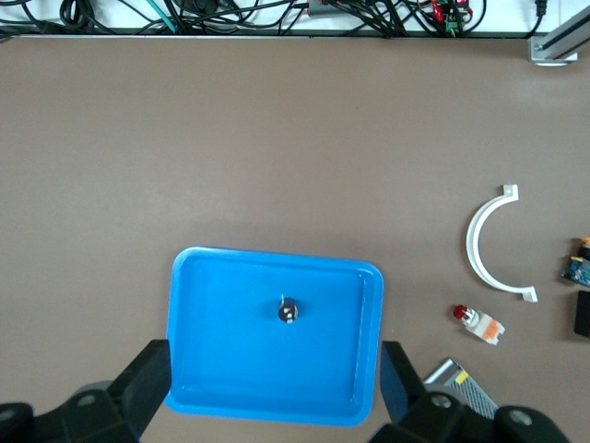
Prompt: How far from the camera would you say the surface at (112, 255) is, in millimetres?
Response: 578 mm

Prompt: Is the surface at (69, 292) at less than 300 mm from the camera? Answer yes or no.
Response: no

Prompt: Estimate depth: the surface at (267, 132). (Unit: millimetres)
Response: 589 mm

Prompt: Kindly provide the distance between the surface at (286, 412) and the surface at (533, 367). (Unit: millimetres)
Response: 429 mm

